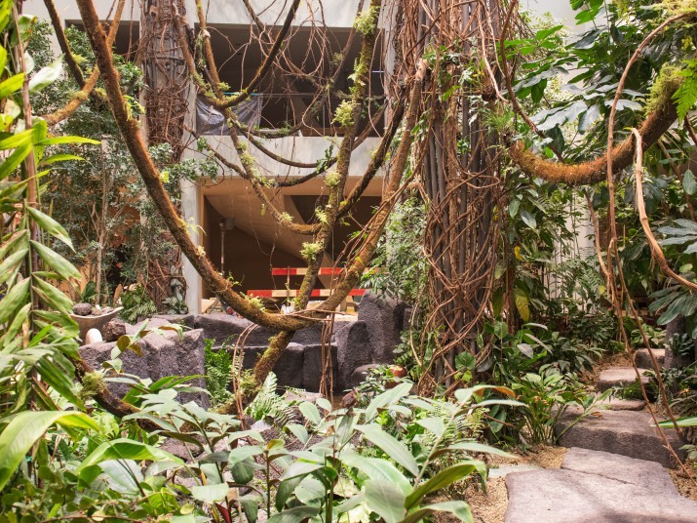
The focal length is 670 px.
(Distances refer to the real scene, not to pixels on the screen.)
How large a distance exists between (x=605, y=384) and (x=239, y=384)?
3.10m

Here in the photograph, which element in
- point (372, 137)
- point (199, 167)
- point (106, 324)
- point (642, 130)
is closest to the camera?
point (642, 130)

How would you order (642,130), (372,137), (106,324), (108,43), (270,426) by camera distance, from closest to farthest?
1. (642,130)
2. (108,43)
3. (270,426)
4. (106,324)
5. (372,137)

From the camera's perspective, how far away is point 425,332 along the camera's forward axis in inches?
142

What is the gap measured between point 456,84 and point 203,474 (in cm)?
241

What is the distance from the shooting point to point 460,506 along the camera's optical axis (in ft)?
3.21

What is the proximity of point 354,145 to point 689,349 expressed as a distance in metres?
2.56

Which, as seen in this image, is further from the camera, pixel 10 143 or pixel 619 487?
pixel 619 487

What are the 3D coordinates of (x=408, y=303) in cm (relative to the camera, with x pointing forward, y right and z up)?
(492, 45, -31)

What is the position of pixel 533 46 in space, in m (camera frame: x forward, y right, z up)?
(3.11, 0.87, 1.01)

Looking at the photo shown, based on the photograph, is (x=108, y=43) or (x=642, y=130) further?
(x=108, y=43)

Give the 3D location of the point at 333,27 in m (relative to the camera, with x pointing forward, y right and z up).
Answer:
(9.29, -0.20, 3.23)

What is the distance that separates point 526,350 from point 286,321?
1.67m

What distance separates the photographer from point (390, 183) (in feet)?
11.0

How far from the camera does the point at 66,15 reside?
859 centimetres

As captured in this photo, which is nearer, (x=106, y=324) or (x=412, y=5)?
(x=412, y=5)

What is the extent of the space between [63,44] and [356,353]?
551 centimetres

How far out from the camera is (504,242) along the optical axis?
3559 mm

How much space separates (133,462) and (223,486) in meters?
0.35

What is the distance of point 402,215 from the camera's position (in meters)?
4.81

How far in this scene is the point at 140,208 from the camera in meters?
7.37

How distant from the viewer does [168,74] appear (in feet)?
25.1

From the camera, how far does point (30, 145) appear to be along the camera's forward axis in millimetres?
1371
